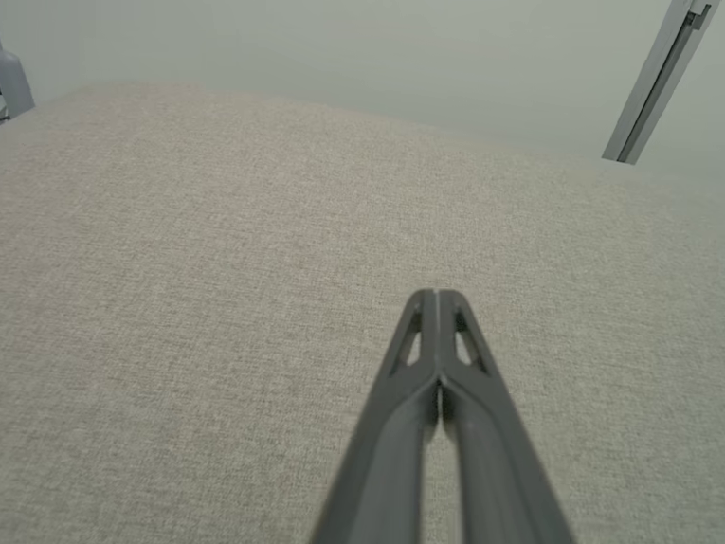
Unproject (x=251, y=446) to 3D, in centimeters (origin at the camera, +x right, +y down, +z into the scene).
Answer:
(-4.2, 6.8, 19.0)

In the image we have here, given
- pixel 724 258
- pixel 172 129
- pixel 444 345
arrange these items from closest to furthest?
1. pixel 444 345
2. pixel 724 258
3. pixel 172 129

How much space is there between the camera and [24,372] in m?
0.210

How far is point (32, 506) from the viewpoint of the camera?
0.174 meters

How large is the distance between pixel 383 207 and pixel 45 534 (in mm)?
229

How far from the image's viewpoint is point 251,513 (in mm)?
174

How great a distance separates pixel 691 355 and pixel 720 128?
25.71 inches

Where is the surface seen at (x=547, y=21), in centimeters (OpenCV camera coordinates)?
(26.1, -36.0, 61.5)

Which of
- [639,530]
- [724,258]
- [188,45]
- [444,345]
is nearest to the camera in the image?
[444,345]

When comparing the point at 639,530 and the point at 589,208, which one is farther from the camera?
the point at 589,208

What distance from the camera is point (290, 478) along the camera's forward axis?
18.2cm

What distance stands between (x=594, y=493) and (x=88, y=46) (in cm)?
89.3

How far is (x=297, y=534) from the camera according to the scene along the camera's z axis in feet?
0.554

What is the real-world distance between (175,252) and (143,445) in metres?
0.110

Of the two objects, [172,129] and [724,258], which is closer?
[724,258]

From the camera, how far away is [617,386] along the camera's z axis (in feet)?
0.701

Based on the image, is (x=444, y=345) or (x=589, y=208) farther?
(x=589, y=208)

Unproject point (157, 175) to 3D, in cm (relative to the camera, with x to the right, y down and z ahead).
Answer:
(-13.0, -6.3, 32.5)

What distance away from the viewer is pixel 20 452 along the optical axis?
0.614ft

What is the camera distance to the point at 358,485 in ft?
0.203

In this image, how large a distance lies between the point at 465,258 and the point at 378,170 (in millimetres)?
116

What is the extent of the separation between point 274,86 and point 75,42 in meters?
0.304

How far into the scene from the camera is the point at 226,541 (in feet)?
0.549
